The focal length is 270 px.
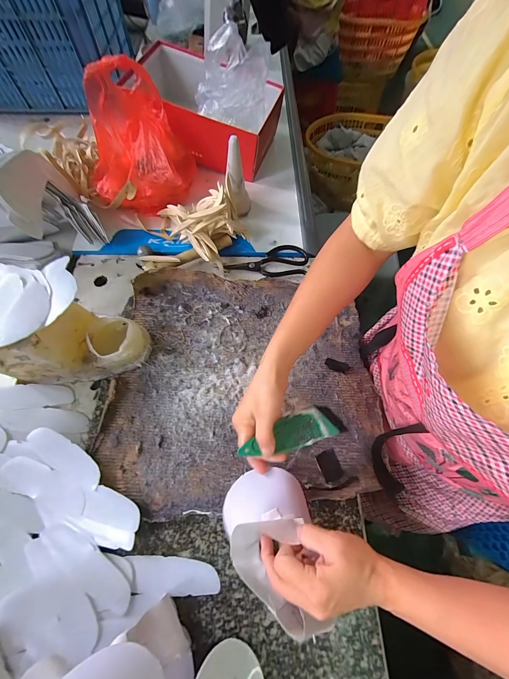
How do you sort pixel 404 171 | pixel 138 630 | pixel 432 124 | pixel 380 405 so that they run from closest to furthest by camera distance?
1. pixel 432 124
2. pixel 404 171
3. pixel 138 630
4. pixel 380 405

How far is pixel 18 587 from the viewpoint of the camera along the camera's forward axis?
318 mm

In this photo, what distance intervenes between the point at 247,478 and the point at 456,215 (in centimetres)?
33.5

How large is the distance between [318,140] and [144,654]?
1.907 meters

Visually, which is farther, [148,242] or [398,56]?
[398,56]

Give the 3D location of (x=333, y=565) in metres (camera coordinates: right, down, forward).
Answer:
(0.069, 0.197, 0.234)

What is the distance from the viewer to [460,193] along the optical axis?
18.9 centimetres

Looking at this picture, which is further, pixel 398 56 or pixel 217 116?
pixel 398 56

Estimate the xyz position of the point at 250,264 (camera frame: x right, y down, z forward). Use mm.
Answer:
(-8, -154, 547)

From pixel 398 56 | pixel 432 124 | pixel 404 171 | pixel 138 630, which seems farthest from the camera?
pixel 398 56

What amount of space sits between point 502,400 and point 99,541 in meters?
0.440

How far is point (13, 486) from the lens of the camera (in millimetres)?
360

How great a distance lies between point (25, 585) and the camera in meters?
0.318

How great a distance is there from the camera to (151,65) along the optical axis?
614 millimetres

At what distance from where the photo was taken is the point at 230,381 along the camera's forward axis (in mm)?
426

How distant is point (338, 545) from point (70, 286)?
428mm

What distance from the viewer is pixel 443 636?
0.214 metres

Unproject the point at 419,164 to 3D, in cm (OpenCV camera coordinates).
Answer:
(12.5, -13.3, 20.4)

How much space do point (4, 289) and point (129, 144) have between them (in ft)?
1.299

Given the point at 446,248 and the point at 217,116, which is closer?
the point at 446,248

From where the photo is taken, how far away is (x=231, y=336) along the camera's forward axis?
460 mm

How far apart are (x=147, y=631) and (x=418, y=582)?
0.269 metres

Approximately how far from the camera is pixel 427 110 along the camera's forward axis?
19.5cm
